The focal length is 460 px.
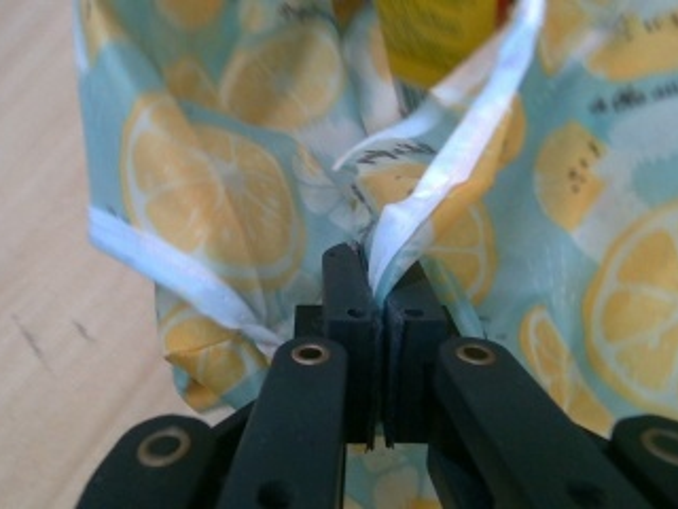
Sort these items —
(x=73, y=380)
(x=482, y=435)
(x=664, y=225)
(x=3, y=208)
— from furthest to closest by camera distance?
1. (x=3, y=208)
2. (x=73, y=380)
3. (x=664, y=225)
4. (x=482, y=435)

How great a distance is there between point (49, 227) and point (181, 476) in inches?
8.38

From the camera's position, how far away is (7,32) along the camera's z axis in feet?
0.978

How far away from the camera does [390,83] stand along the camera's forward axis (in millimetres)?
168

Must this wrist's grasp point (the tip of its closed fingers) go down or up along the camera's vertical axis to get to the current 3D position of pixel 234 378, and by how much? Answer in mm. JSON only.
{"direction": "down", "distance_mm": 22}

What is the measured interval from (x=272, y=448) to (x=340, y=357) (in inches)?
0.81

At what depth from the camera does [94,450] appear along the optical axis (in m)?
0.170

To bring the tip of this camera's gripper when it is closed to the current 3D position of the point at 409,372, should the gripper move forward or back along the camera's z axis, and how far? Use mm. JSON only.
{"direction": "back", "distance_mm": 34}

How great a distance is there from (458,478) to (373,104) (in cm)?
13.7

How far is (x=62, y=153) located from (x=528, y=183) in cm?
22.8

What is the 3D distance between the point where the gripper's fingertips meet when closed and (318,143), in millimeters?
75

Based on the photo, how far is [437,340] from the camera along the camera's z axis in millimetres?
79

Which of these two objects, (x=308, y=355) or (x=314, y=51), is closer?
(x=308, y=355)

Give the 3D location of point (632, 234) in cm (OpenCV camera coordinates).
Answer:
(8.6, -0.6, 13.8)

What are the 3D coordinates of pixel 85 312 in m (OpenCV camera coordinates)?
(-0.111, 0.025, 0.195)

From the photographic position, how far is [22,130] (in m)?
0.255

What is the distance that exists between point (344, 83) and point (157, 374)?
0.132 metres

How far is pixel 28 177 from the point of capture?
0.238 m

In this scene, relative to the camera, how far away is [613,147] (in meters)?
0.152

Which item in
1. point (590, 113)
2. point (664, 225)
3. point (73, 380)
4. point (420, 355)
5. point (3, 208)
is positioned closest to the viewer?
point (420, 355)

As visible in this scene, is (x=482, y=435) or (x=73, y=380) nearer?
(x=482, y=435)

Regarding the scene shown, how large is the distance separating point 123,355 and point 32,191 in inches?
4.58

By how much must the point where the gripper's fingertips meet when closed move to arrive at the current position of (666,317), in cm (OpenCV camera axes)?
(8.1, 0.9, 0.9)

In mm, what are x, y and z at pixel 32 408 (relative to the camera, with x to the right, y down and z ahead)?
(-128, 64, 185)

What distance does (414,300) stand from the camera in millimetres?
86

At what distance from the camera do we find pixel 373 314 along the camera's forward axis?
82 millimetres

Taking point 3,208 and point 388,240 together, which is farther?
point 3,208
